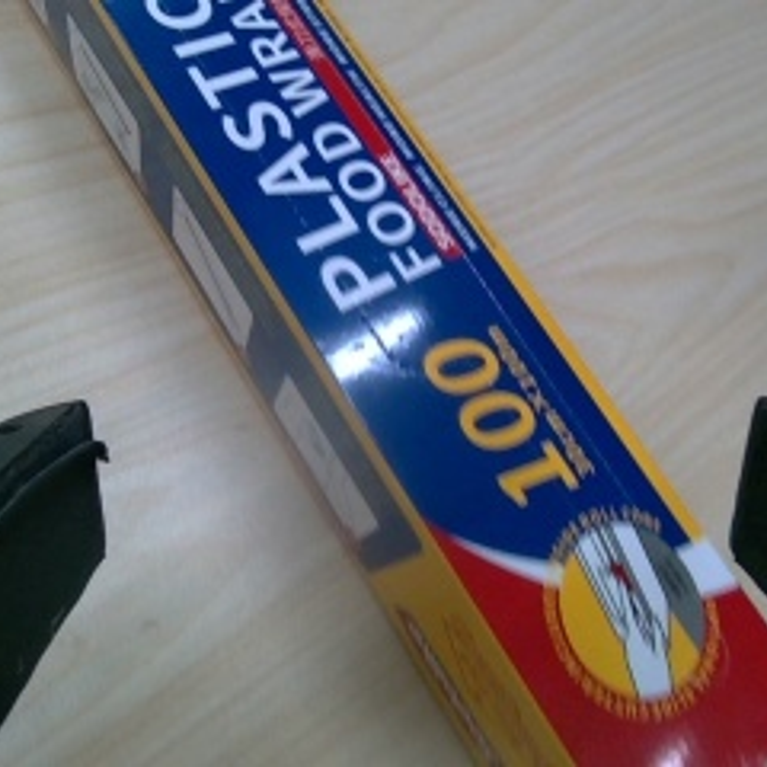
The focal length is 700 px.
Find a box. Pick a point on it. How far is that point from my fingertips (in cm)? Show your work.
Where the fingertips would meet: pixel (407, 430), depth ≈ 11.4 cm
Box: pixel (599, 653), depth ≈ 12.2 cm
Ahead = object depth - fingertip depth = 12.2 - 11.4 = 0.8 cm
Right of the fingertips ≈ 3.5 cm
Down from the fingertips ≈ 4.0 cm
Distance = sqrt(ahead^2 + right^2 + down^2) = sqrt(0.8^2 + 3.5^2 + 4.0^2) = 5.4 cm
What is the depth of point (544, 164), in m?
0.239
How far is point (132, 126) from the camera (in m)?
0.166
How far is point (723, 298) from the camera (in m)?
0.239
